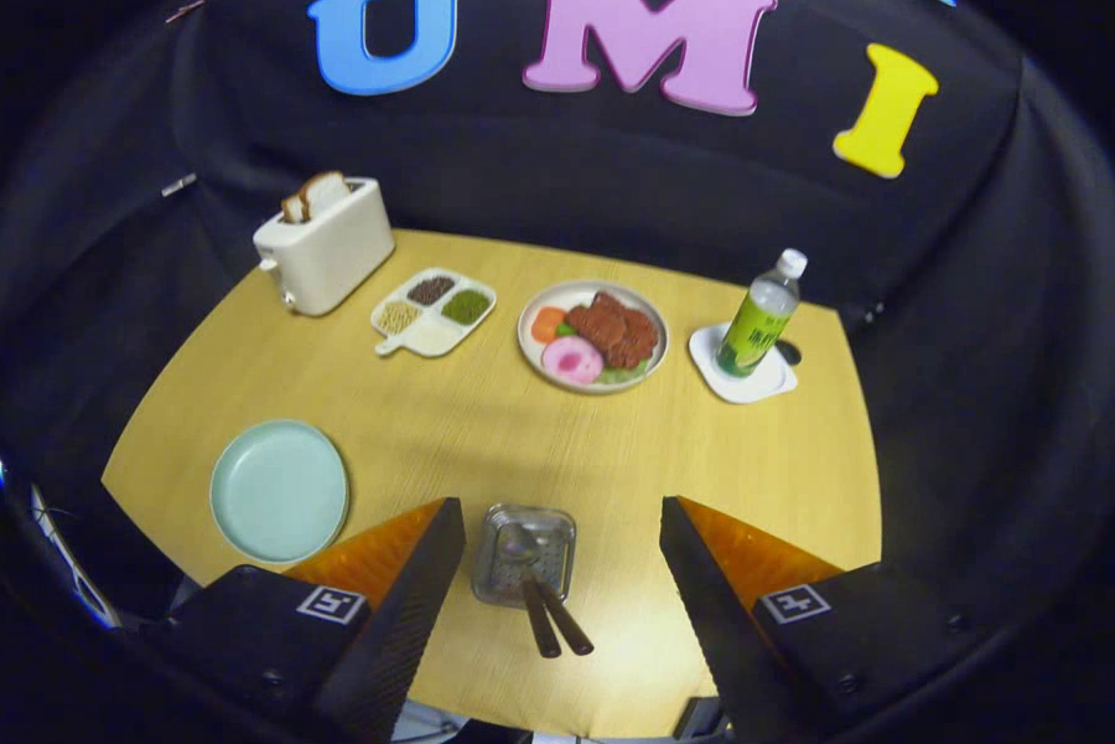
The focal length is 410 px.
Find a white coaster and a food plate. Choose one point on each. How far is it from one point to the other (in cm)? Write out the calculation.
White coaster: pixel (772, 381), depth: about 48.6 cm
Food plate: pixel (574, 365), depth: about 50.4 cm
Difference in the image plane: about 26.1 cm
Depth difference = 50.4 - 48.6 = 1.8 cm
Total distance = sqrt(difference in the image plane^2 + depth difference^2) = sqrt(26.1^2 + 1.8^2) = 26.2 cm
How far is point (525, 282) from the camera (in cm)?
65.0
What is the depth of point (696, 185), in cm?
57.5
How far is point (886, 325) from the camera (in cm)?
69.4
